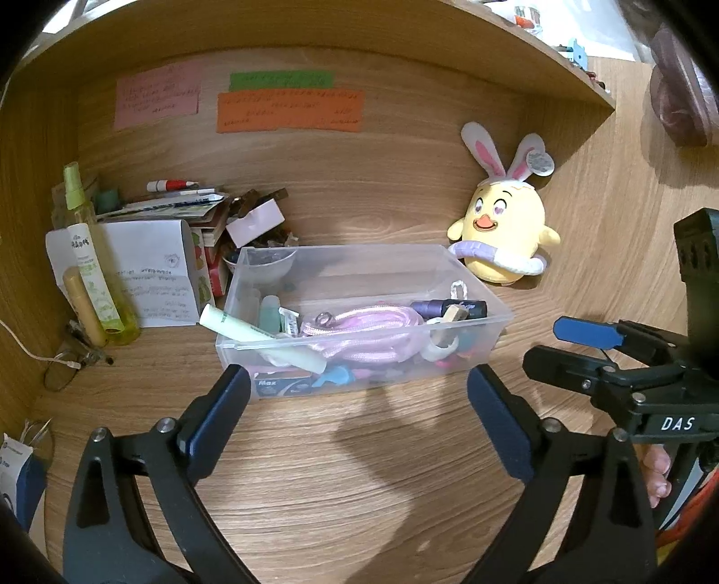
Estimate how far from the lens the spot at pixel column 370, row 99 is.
33.7 cm.

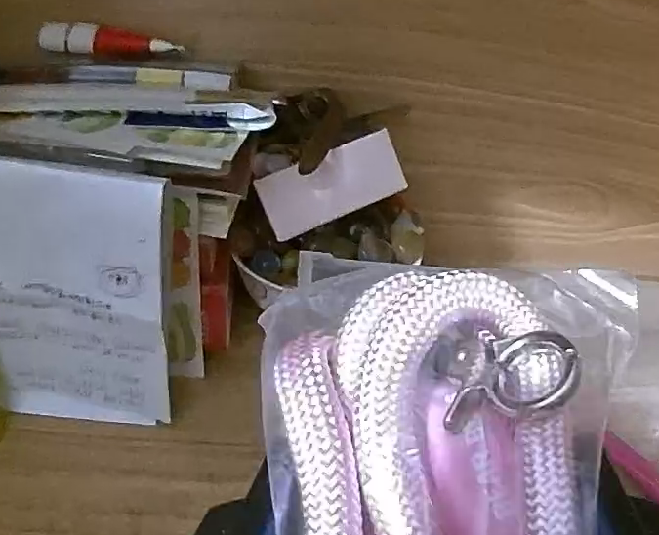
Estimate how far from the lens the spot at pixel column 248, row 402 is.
29.9 cm.

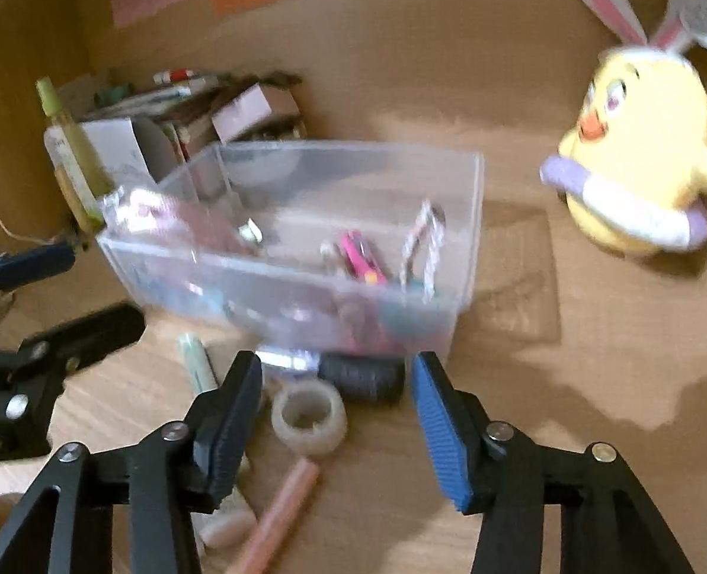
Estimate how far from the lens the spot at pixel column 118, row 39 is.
35.7 cm.

